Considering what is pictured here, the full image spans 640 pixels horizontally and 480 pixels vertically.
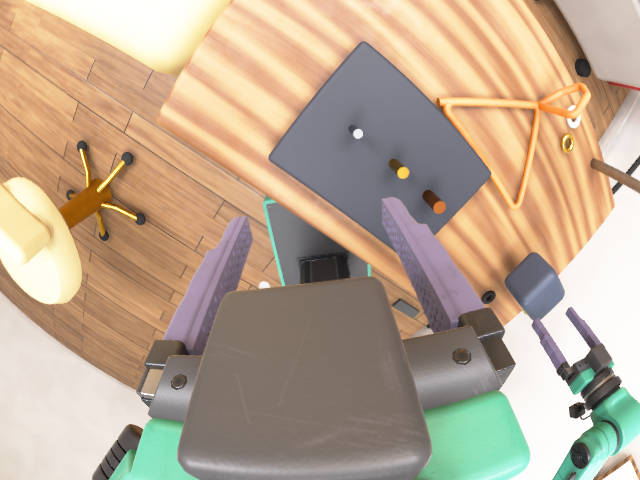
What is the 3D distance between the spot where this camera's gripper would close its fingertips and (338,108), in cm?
24.6

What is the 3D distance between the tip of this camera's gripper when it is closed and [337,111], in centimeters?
24.5

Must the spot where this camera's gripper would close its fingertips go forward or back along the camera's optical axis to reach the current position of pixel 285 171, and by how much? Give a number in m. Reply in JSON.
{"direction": "forward", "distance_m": 0.226}

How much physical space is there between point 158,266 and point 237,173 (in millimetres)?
1332

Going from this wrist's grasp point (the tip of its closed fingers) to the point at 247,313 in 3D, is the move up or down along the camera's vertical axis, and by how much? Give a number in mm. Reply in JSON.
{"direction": "down", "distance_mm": 25}

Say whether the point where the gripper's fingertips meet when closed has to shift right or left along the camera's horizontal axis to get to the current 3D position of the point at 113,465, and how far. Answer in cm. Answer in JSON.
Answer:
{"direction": "left", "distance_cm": 17.9}

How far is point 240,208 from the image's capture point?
1.285 metres

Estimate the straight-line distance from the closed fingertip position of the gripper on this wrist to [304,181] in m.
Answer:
0.244

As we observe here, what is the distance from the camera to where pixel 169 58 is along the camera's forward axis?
37.9cm

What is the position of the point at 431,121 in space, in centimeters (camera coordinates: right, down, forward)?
(16.1, -17.1, 35.7)

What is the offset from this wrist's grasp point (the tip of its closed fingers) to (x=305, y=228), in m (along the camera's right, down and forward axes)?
(-0.053, -0.032, 0.910)

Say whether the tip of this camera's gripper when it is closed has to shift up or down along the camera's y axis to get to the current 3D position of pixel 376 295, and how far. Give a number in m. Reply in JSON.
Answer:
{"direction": "down", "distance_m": 0.022}

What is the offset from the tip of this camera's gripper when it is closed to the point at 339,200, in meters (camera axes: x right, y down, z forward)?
(0.032, -0.047, 0.249)

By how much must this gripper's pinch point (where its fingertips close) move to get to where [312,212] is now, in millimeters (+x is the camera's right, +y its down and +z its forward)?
(-10, -32, 289)

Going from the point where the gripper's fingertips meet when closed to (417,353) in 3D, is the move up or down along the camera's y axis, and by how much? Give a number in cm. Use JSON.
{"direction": "down", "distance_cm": 3.9}

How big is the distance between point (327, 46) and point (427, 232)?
13.34 inches

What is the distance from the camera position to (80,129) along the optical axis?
3.284 ft

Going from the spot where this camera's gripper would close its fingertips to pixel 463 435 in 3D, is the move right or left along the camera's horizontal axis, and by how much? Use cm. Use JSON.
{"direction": "right", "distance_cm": 2.9}

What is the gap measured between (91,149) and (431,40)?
1564 millimetres

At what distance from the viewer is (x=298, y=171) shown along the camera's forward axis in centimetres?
39.3
